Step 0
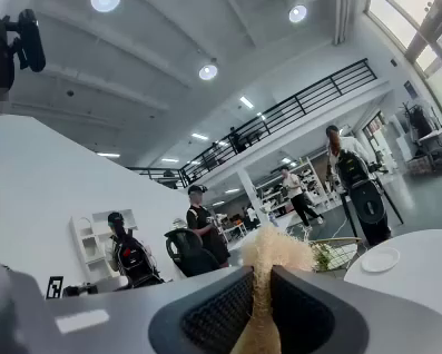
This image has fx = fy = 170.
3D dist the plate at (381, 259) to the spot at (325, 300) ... 0.71 m.
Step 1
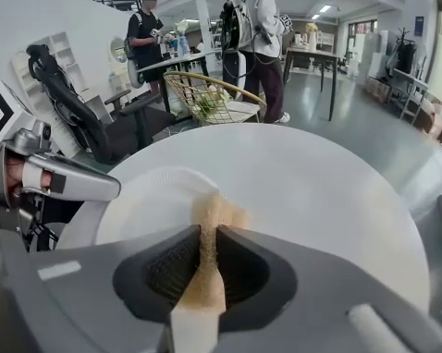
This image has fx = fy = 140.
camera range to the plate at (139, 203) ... 0.16 m.
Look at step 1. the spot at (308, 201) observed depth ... 0.15 m.
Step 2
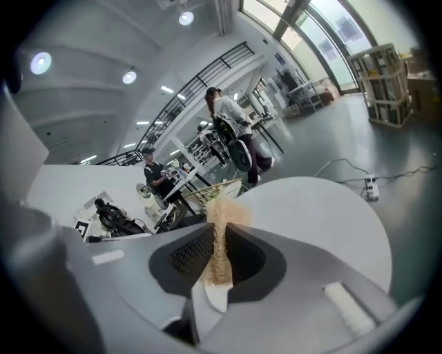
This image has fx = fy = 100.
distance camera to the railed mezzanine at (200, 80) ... 3.49 m.
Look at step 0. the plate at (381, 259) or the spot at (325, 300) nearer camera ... The spot at (325, 300).
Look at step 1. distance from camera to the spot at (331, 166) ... 0.17 m.
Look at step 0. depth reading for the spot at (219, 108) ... 5.84 m.
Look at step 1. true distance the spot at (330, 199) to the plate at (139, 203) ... 0.23 m.
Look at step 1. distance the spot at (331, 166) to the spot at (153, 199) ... 0.24 m.
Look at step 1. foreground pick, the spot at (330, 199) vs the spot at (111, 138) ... The spot at (330, 199).
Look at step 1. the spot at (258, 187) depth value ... 0.17 m.
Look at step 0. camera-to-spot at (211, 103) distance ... 5.79 m.
